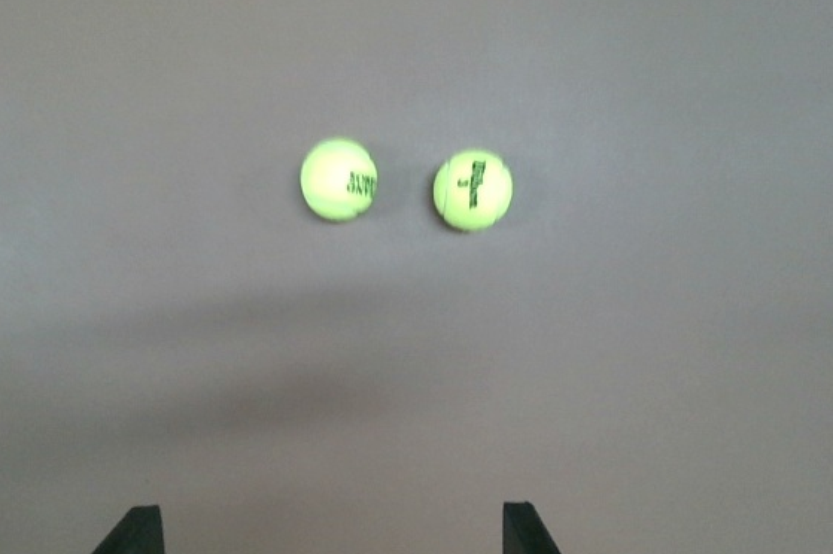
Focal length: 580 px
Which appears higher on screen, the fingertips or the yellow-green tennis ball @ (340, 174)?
the yellow-green tennis ball @ (340, 174)
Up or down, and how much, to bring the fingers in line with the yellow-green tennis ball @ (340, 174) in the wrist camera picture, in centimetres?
up by 13.1
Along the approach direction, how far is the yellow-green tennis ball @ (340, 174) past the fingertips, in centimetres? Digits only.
33.9
